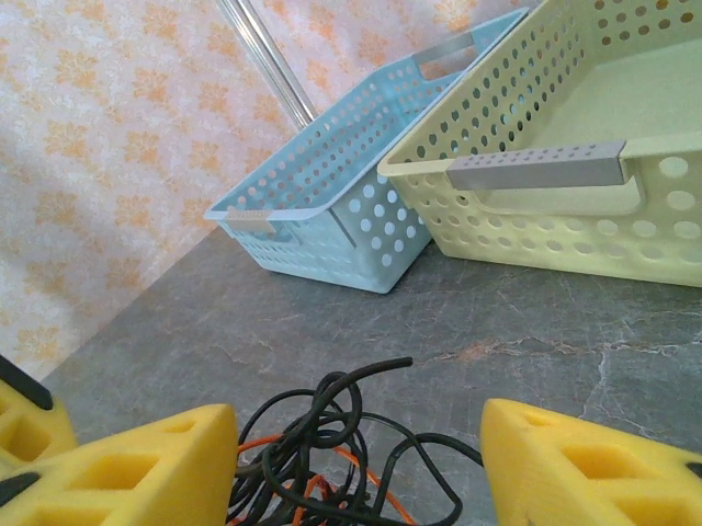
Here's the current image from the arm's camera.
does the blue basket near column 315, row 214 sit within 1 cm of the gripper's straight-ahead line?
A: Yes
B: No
B
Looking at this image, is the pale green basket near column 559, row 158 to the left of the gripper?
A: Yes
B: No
B
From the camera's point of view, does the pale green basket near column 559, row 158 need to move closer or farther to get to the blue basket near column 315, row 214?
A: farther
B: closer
A
